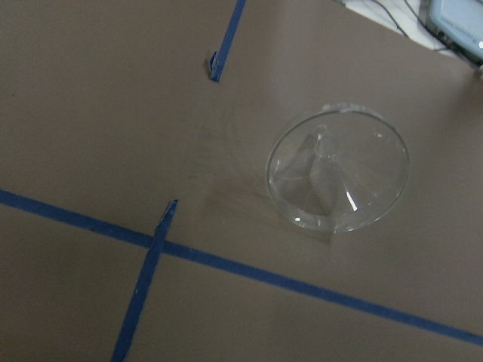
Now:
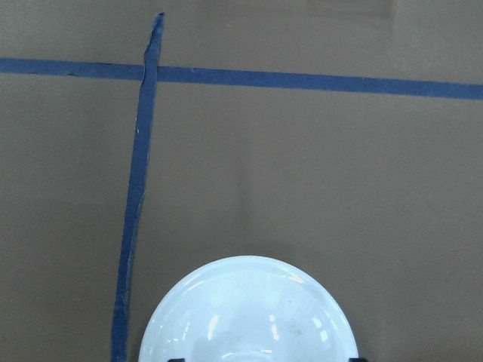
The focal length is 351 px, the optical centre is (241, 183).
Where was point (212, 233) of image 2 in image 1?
out of view
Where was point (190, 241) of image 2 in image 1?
out of view
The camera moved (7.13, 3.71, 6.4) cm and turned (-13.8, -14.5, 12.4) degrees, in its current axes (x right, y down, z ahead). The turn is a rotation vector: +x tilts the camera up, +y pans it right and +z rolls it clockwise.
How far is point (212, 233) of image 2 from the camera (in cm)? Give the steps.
In image 1: out of view, so can't triangulate
Estimated depth ≈ 19.9 cm
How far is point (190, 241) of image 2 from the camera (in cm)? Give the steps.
In image 1: out of view, so can't triangulate
Estimated depth ≈ 19.9 cm
